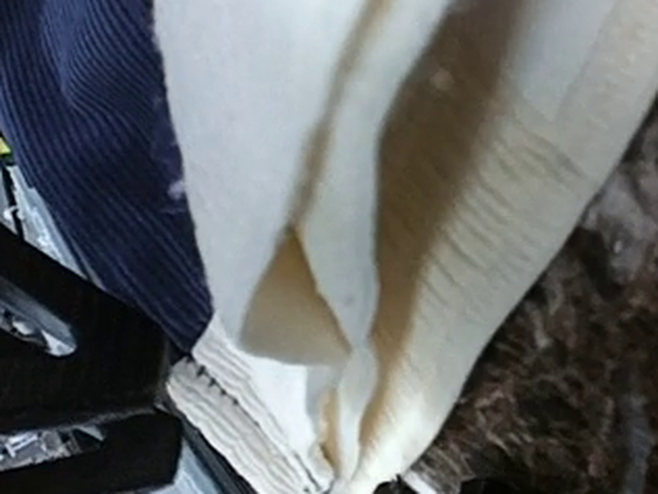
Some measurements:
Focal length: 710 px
**Question:** 0.3 metres: is point (173, 254) farther than that from the camera? (yes/no)
**Answer:** No

**Question:** If I'm looking through this camera, how far away is point (360, 117) (meters)? Just the number.
**Answer:** 0.052

**Question:** If I'm looking through this camera, how far away is point (28, 73) (meters)? Just the number.
**Answer:** 0.156

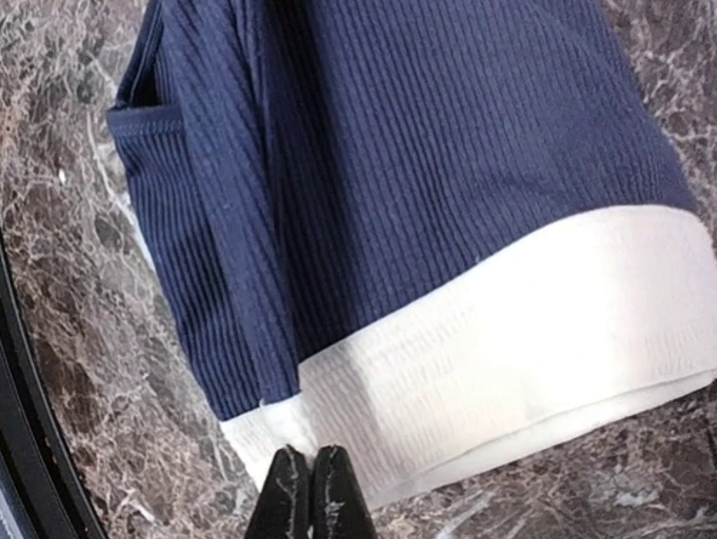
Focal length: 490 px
**Question:** 0.1 metres: is point (12, 25) farther than that from the camera? (yes/no)
**Answer:** Yes

**Question:** If I'm looking through this camera, how far away is point (604, 518) (meters)? Just the number.
**Answer:** 0.134

**Question:** If I'm looking through this camera, how far away is point (142, 528) (meters)? Just the number.
**Answer:** 0.160

